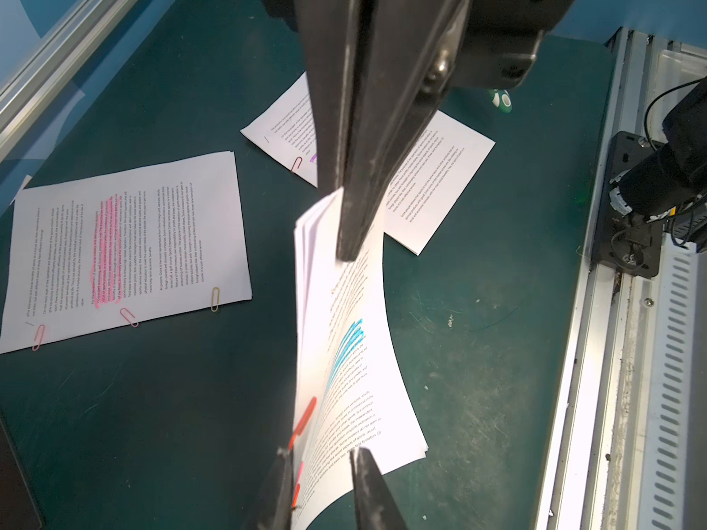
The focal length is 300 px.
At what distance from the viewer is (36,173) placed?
1.218 feet

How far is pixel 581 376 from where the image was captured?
13.90 inches

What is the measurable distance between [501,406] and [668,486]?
0.174 meters

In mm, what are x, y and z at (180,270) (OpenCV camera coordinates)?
(-214, 8, 345)

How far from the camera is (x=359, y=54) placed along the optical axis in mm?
89

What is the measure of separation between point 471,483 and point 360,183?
332 mm

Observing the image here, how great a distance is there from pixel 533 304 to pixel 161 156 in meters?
0.517

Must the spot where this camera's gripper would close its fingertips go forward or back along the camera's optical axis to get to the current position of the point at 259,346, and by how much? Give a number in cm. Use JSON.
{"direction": "forward", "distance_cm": 23.4}

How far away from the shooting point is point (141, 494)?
0.856ft

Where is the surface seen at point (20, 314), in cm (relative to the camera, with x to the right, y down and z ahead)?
(-39.3, 5.3, 30.6)

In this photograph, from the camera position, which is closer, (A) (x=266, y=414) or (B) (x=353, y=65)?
(B) (x=353, y=65)

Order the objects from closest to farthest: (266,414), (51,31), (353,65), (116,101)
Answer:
1. (353,65)
2. (266,414)
3. (51,31)
4. (116,101)

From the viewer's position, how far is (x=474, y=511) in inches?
11.52

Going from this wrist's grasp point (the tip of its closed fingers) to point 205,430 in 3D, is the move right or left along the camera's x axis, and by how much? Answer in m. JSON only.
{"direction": "left", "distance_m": 0.147}

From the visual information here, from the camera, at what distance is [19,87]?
321 mm

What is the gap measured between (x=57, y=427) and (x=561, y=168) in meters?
0.686

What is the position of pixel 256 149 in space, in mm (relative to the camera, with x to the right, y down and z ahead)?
(-140, -151, 419)

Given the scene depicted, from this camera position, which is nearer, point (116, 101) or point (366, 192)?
point (366, 192)

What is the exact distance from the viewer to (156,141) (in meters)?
0.407

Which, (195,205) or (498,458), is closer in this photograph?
(498,458)

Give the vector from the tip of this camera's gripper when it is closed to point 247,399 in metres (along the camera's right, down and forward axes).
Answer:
(-0.106, 0.080, 0.213)

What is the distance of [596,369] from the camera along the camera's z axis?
358mm

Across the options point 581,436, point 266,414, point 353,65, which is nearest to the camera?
point 353,65

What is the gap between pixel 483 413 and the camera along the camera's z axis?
327 millimetres

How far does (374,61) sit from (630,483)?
446mm

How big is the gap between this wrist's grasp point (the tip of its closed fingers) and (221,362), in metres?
0.268

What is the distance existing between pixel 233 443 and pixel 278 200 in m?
0.275
